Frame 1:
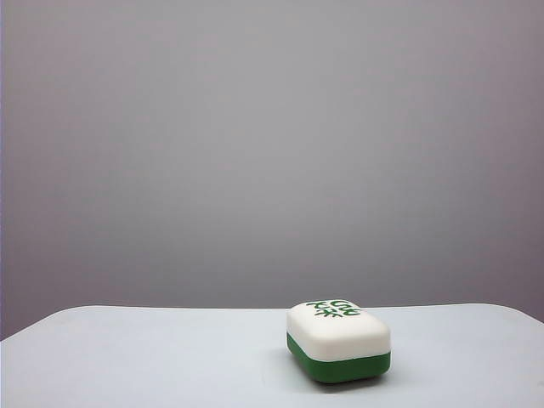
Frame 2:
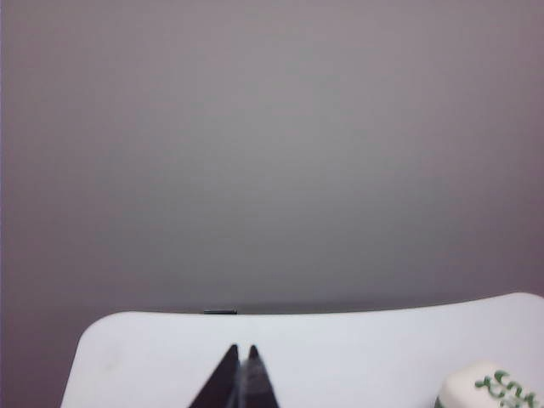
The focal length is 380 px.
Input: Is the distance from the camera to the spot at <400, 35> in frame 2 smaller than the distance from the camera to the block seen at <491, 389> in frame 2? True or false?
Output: False.
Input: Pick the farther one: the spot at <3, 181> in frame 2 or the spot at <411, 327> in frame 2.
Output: The spot at <3, 181> in frame 2.
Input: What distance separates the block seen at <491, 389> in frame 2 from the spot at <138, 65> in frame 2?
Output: 64.1 centimeters.
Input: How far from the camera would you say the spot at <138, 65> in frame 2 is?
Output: 62.6 centimeters.
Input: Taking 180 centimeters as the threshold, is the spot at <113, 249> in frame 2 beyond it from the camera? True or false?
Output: False.
